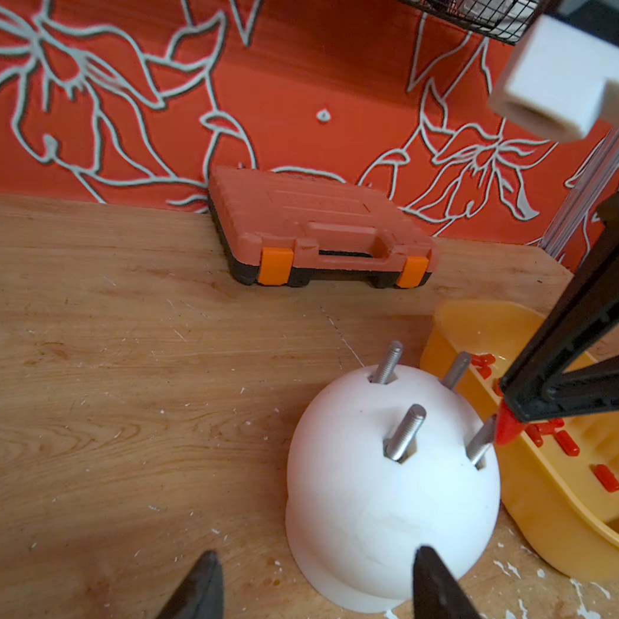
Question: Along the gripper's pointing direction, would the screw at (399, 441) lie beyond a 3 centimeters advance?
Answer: yes

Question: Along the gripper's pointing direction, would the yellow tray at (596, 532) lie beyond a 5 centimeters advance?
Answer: yes

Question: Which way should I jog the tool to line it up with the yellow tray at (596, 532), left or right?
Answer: right

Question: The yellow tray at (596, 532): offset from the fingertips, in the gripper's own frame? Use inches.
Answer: 6.8 to the right, then 4.7 down, then 4.2 forward

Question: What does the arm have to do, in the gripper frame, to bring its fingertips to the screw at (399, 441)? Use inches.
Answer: 1.5 to the right, then 1.0 down, then 2.9 forward

